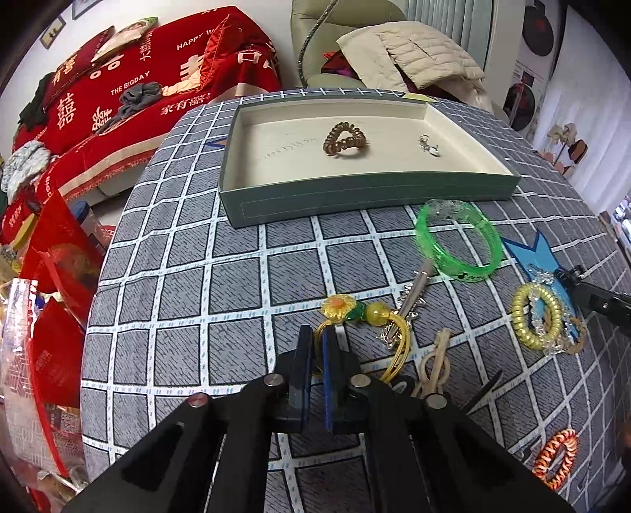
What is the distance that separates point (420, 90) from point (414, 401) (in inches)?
32.31

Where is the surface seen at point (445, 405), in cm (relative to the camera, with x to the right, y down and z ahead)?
(4.1, 4.3, 6.2)

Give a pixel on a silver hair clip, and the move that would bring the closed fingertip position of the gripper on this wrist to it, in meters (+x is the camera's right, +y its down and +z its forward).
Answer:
(410, 304), offset (0.054, -0.015, 0.003)

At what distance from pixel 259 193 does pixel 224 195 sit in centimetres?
2.4

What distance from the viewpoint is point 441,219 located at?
181mm

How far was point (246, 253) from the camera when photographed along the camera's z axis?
0.16 m

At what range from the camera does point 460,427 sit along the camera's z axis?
52 mm

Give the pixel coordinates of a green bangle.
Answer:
(458, 245)

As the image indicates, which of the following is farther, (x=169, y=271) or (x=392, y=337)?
(x=169, y=271)

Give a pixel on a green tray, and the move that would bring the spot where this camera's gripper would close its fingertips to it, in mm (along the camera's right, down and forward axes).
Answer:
(355, 199), offset (28, -86, 42)

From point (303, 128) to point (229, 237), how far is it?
18.7cm

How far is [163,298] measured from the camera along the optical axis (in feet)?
0.46

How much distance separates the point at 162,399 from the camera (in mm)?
104

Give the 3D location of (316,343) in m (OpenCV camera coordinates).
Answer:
(-0.001, 0.038, 0.123)

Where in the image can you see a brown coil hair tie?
[344,137]

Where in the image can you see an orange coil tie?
(556, 458)

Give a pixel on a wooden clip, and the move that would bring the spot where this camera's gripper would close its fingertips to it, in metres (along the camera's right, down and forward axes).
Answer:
(434,363), offset (0.064, 0.016, -0.015)

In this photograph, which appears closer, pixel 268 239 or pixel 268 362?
pixel 268 362

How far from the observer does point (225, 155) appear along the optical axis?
0.17 m

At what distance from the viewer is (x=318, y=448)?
0.10 m

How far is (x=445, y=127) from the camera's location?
27.5 cm
